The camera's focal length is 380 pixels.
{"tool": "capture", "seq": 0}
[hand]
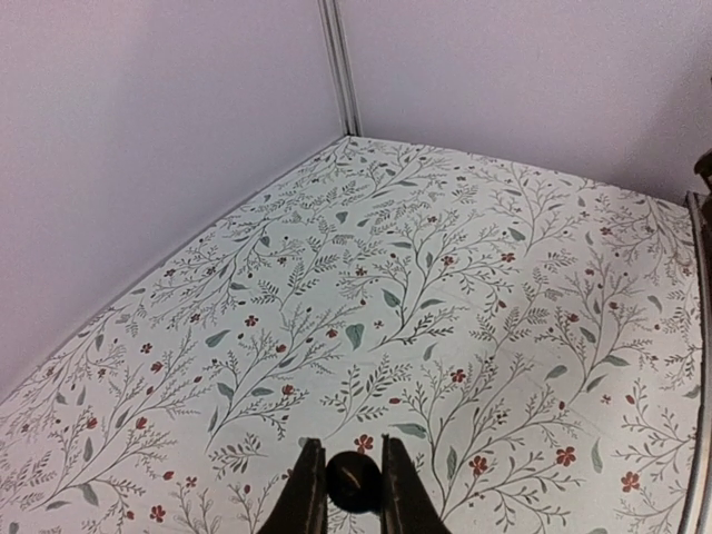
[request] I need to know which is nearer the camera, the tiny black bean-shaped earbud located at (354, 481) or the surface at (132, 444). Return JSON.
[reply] {"estimate": "tiny black bean-shaped earbud located at (354, 481)"}
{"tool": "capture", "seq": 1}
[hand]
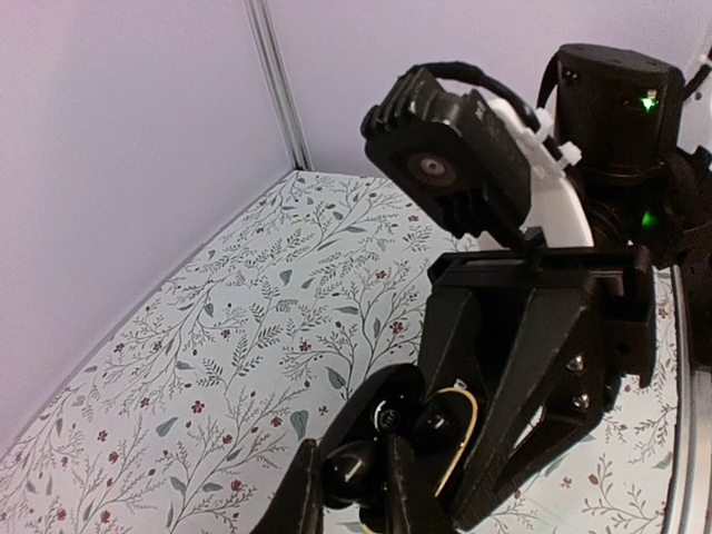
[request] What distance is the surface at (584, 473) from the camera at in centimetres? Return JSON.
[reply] {"estimate_cm": 25.0}
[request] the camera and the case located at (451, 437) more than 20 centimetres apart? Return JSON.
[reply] {"estimate": false}
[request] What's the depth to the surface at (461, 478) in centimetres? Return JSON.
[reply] {"estimate_cm": 9.4}
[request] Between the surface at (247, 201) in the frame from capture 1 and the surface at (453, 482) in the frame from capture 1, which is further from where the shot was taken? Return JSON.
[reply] {"estimate": "surface at (247, 201) in the frame from capture 1"}
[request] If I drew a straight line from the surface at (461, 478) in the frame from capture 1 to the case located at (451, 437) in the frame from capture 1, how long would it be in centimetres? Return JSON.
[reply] {"estimate_cm": 1.3}
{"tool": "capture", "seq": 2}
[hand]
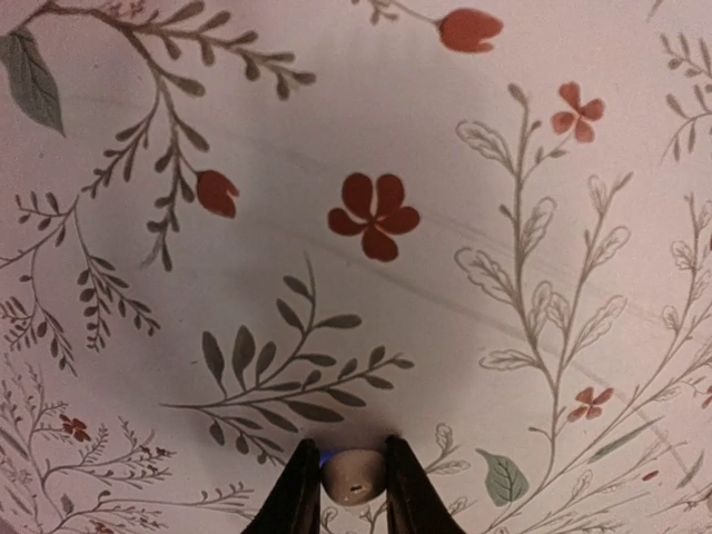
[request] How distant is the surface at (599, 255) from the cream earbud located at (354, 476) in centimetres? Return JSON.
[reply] {"estimate_cm": 7.8}
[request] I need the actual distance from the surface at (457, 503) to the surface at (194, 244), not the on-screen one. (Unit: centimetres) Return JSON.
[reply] {"estimate_cm": 10.9}
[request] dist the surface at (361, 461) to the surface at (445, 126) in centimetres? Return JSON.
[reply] {"estimate_cm": 8.0}
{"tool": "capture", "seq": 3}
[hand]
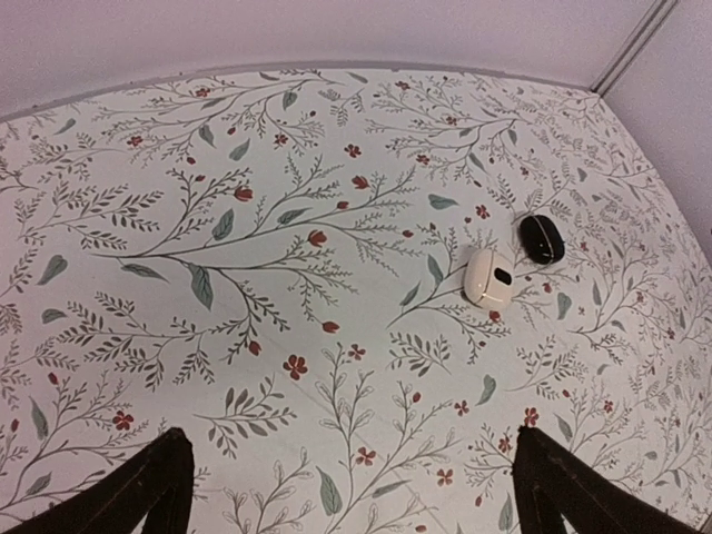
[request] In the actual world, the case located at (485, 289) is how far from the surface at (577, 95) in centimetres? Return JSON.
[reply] {"estimate_cm": 53.7}
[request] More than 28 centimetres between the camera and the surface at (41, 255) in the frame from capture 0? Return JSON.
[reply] {"estimate": true}
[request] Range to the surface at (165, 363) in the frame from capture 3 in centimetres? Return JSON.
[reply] {"estimate_cm": 23.4}
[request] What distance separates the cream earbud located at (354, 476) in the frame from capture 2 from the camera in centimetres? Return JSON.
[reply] {"estimate_cm": 8.6}
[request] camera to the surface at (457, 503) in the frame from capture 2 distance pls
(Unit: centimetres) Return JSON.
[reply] {"estimate_cm": 10.2}
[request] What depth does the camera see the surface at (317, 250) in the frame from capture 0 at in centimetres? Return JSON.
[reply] {"estimate_cm": 50.6}
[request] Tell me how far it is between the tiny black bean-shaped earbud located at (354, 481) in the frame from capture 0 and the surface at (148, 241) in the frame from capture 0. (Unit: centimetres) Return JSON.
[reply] {"estimate_cm": 58.3}
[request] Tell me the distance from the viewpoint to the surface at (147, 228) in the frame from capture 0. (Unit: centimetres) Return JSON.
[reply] {"estimate_cm": 54.0}
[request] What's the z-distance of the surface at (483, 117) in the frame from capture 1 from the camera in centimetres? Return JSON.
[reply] {"estimate_cm": 9.6}
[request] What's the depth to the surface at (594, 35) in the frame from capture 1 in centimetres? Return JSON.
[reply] {"estimate_cm": 38.8}
